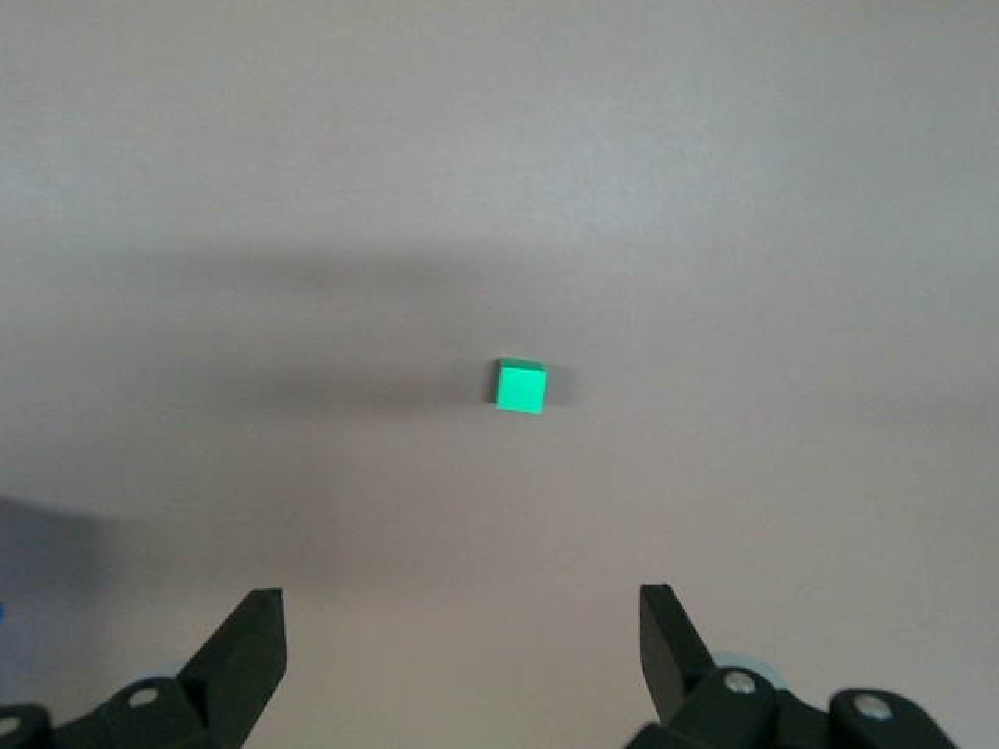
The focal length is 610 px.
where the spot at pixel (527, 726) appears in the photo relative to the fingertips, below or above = Below.
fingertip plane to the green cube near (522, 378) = 32.2 cm.
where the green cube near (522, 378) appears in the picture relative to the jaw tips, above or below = Above.
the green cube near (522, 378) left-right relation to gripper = Right.
